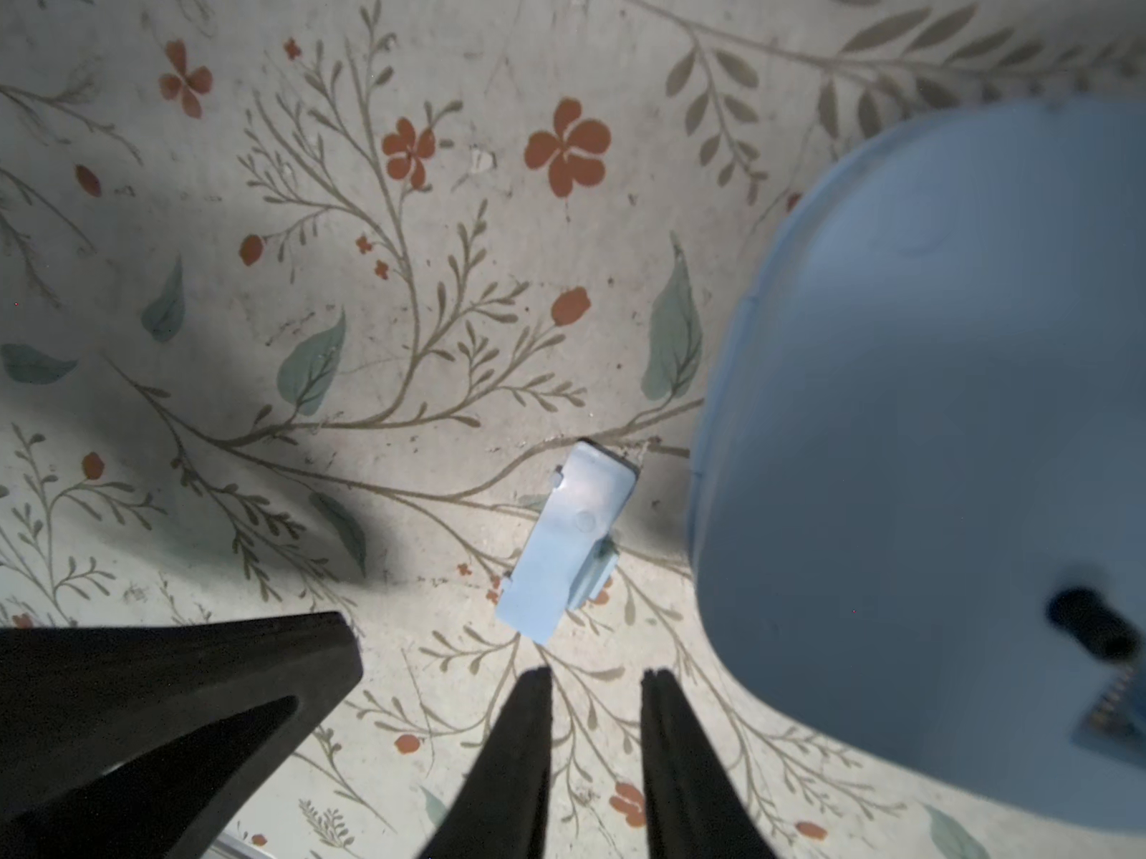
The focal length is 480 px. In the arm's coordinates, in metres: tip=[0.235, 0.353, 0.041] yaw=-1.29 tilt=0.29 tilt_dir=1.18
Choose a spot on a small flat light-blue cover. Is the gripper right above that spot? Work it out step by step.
Small flat light-blue cover: at (566, 543)
Spot straight below the gripper: (633, 586)
Gap right in the picture: about -0.019 m
Gap up in the picture: about 0.010 m
Picture right, in the arm's axes = (cos(yaw), sin(yaw)) = (cos(-1.29), sin(-1.29)) = (0.277, -0.961)
Picture up, in the arm's axes = (-sin(yaw), cos(yaw)) = (0.961, 0.277)
Move = gap right * picture right + gap up * picture up = -0.019 * (0.277, -0.961) + 0.010 * (0.961, 0.277) = (0.004, 0.021) m
Goal = tip + move = (0.235, 0.353) + (0.004, 0.021) = (0.239, 0.374) m
Length of the move = sqrt(0.004^2 + 0.021^2) = 0.021 m
Lined up (within 0.02 m)? 0.021 >= 0.02, so no
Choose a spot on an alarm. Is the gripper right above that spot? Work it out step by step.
Alarm: at (938, 447)
Spot straight below the gripper: (633, 586)
Gap right in the picture: about 0.047 m
Gap up in the picture: about 0.054 m
Picture right, in the arm's axes = (cos(yaw), sin(yaw)) = (cos(-1.29), sin(-1.29)) = (0.277, -0.961)
Picture up, in the arm's axes = (-sin(yaw), cos(yaw)) = (0.961, 0.277)
Move = gap right * picture right + gap up * picture up = 0.047 * (0.277, -0.961) + 0.054 * (0.961, 0.277) = (0.065, -0.030) m
Goal = tip + move = (0.235, 0.353) + (0.065, -0.030) = (0.300, 0.323) m
Length of the move = sqrt(0.065^2 + (-0.030)^2) = 0.072 m
Lined up (within 0.02 m)? 0.072 >= 0.02, so no
